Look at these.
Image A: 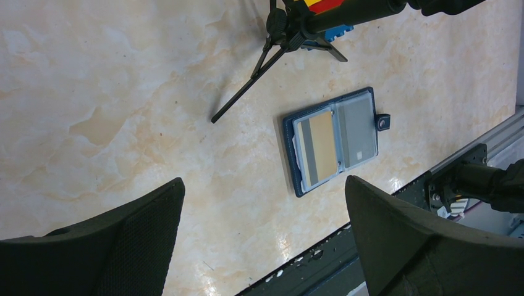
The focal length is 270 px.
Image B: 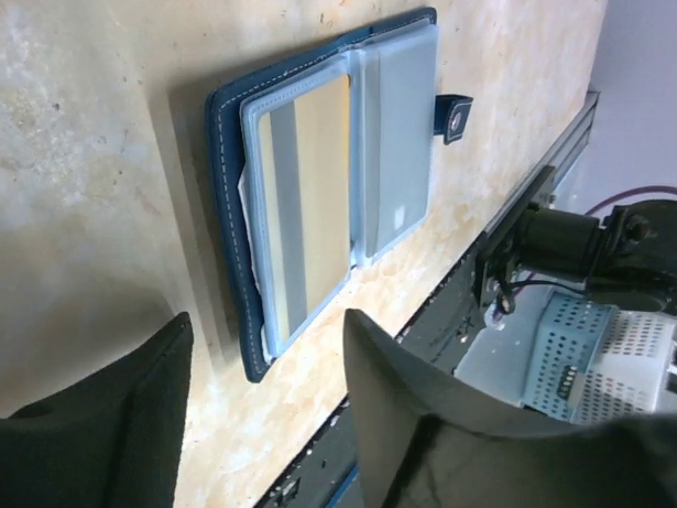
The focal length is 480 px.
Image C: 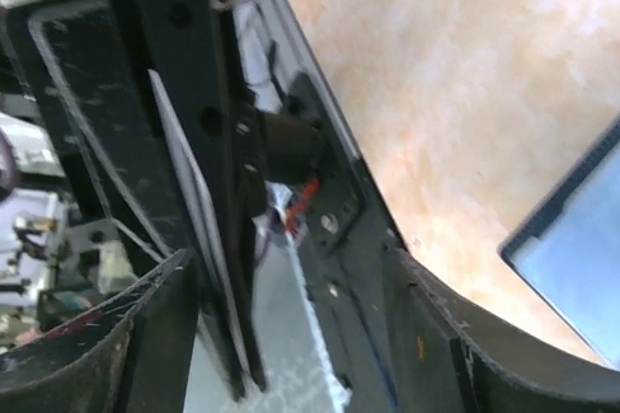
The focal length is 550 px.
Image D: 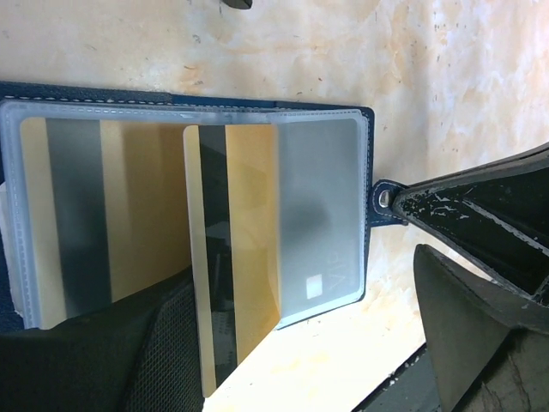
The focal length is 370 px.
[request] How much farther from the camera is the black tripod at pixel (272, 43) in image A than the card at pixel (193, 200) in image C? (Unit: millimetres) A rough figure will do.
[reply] 100 mm.
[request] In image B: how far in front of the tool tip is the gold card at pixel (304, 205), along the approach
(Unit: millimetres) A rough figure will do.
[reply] ~40 mm.
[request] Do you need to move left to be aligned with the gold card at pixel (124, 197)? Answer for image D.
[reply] Yep.
